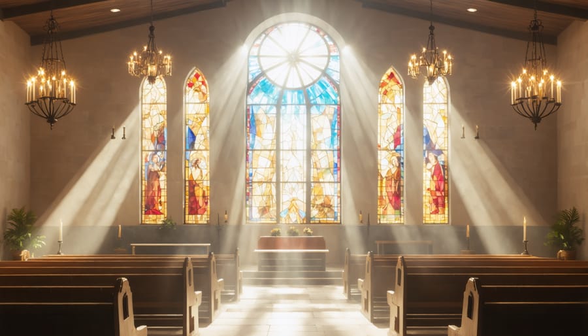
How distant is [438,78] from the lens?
1410 cm

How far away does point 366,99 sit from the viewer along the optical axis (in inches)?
544

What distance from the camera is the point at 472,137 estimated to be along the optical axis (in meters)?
13.6

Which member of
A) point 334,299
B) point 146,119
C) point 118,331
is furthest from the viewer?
point 146,119

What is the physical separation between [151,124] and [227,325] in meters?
7.36

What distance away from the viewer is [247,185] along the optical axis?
13969mm

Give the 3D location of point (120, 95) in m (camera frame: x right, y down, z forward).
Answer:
(-3.84, -1.61, 13.68)

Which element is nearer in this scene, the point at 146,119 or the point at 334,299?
the point at 334,299

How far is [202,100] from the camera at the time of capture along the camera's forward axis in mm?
13984

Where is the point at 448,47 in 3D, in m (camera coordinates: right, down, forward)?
(3.43, -2.67, 13.71)

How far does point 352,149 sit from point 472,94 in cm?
291

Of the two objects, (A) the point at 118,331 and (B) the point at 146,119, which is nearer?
(A) the point at 118,331

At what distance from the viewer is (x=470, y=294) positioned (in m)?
4.55

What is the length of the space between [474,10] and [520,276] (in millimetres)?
8107

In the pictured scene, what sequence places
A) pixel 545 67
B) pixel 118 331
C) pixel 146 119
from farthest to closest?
1. pixel 146 119
2. pixel 545 67
3. pixel 118 331

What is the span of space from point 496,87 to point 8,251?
10.7 metres

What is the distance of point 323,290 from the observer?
10.9 metres

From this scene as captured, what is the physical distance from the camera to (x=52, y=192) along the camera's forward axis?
1338 centimetres

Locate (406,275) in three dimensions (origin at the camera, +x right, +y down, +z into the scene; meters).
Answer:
(1.15, 1.09, 6.29)

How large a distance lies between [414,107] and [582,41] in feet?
11.8

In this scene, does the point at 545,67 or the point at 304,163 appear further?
the point at 304,163

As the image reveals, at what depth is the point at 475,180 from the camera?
13562 mm

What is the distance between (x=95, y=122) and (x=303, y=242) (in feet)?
17.5
